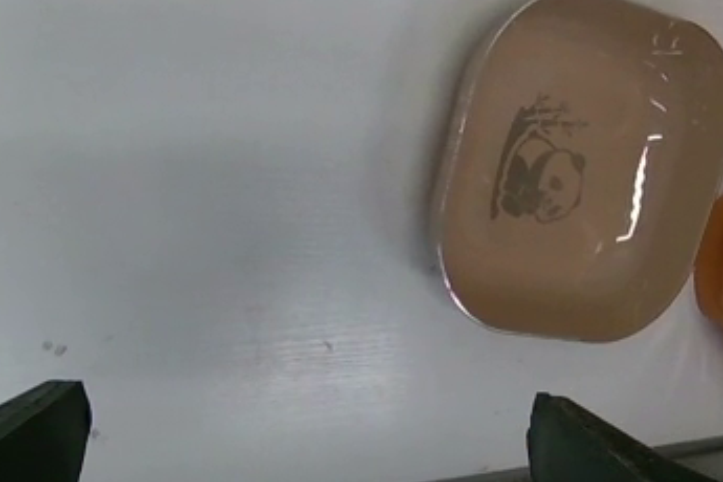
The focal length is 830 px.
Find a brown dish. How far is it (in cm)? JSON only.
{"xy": [594, 128], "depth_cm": 38.0}
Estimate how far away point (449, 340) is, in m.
0.386
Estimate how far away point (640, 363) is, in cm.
44.1
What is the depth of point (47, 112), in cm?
28.6
